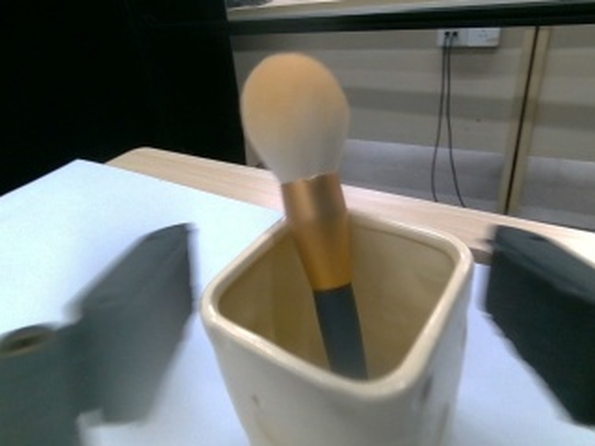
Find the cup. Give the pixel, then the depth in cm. <333, 413>, 12 cm
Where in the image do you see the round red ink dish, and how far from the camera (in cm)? no round red ink dish in view
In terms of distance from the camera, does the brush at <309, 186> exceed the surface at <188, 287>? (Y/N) Y
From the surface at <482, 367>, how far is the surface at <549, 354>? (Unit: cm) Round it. 17 cm
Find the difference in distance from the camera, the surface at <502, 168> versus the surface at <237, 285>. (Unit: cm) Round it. 118 cm
